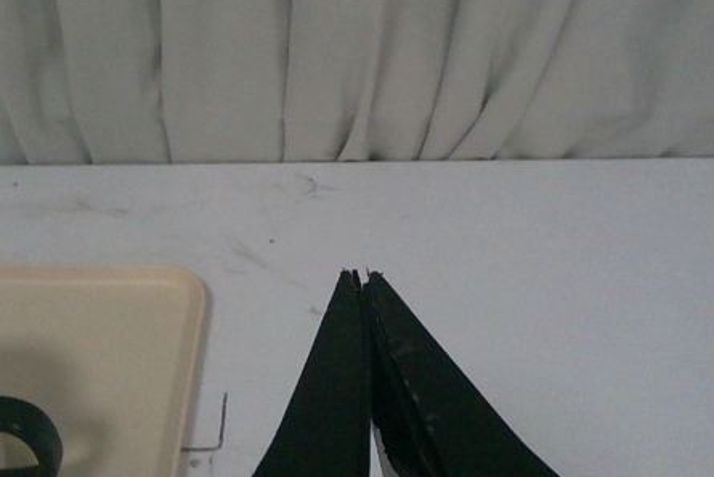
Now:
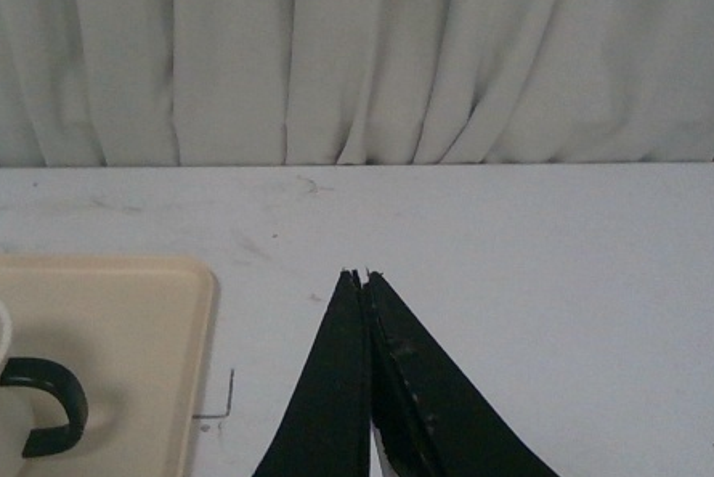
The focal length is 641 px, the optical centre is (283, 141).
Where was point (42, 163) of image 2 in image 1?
[23, 160]
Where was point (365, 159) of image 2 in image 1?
[368, 156]
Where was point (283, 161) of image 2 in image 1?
[280, 158]
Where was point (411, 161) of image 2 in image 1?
[417, 157]
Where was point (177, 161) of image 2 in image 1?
[167, 158]
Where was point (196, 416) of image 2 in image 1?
[185, 448]
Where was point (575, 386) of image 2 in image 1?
[601, 411]
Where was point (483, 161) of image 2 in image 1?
[495, 157]
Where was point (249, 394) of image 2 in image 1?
[243, 422]
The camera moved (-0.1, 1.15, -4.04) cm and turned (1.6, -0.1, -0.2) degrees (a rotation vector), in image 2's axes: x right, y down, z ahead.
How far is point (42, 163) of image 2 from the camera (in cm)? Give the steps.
Same point in image 1: (23, 160)
Lens distortion: small
Corrected for the turn = (23, 160) rotated by (-1.6, 0.1, 0.2) degrees = (24, 177)
Parallax in x = 24 − 42 = -18 px
Pixels from centre = 24 − 283 = -259 px
Depth = (focal length × move right − pixels from centre × move ahead) / parallax = (641 × (-0.1) − (-259) × (-4.04)) / (-18) = (-64.1 − 1046.36) / (-18) = -1110.46 / (-18) = 61.7 cm
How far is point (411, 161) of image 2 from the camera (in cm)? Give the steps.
Same point in image 1: (417, 157)
Lens distortion: small
Corrected for the turn = (417, 157) rotated by (-1.6, 0.1, 0.2) degrees = (418, 175)
Parallax in y = 175 − 161 = 14 px
Pixels from centre = 175 − 141 = 34 px
Depth = (focal length × move down − pixels from centre × move ahead) / parallax = (641 × 1.15 − 34 × (-4.04)) / 14 = (737.15 − (-137.36)) / 14 = 874.51 / 14 = 62.5 cm
